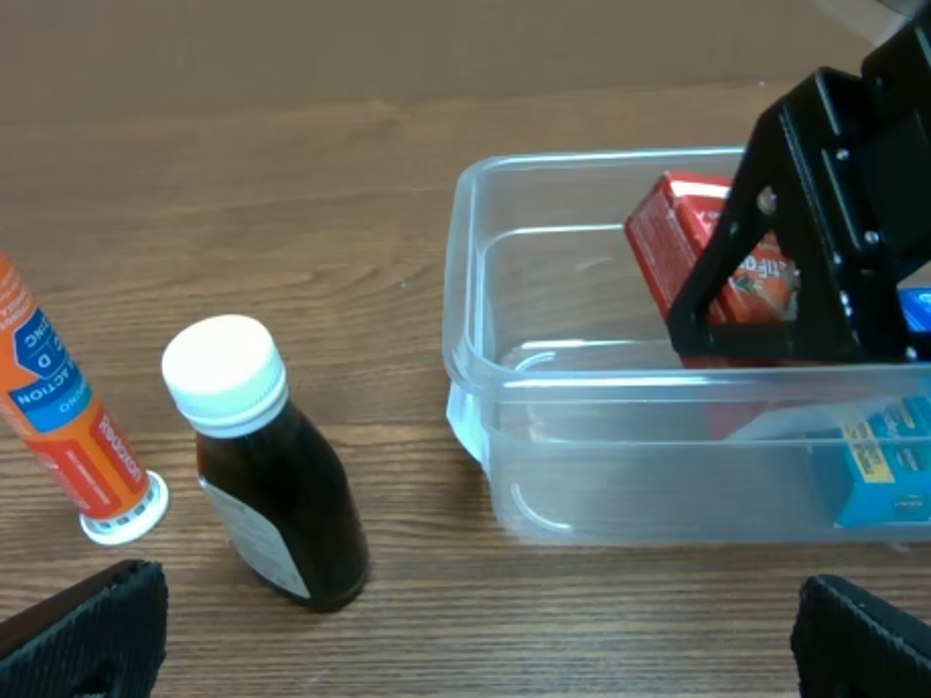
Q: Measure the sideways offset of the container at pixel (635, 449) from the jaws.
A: 50mm right
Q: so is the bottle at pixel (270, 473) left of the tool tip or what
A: yes
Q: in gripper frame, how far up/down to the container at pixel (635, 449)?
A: 43mm down
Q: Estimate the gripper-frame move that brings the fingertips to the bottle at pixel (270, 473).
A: 60mm left, 39mm down, 86mm forward
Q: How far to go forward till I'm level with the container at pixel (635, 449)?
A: 105mm
